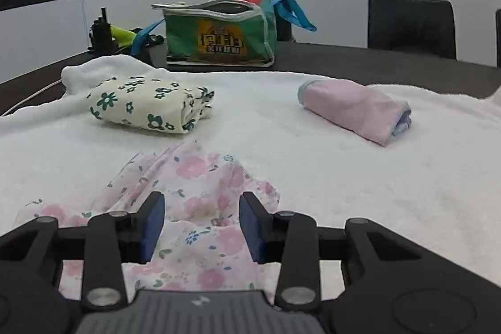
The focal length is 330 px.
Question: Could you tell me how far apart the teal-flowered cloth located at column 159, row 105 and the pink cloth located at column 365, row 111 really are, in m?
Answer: 0.279m

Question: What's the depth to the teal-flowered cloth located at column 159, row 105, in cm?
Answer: 43.2cm

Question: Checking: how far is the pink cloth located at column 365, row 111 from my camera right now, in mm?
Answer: 421mm

